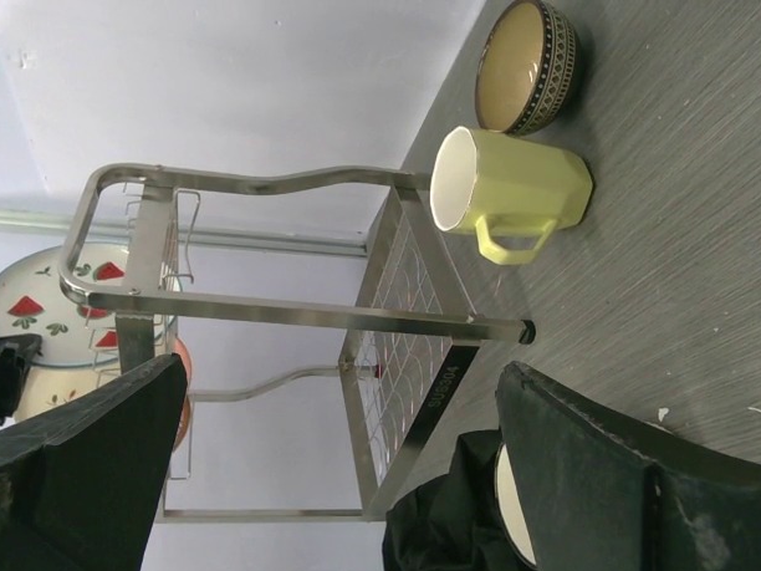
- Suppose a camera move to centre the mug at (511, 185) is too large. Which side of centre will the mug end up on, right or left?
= left
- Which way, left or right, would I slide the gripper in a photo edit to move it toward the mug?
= right
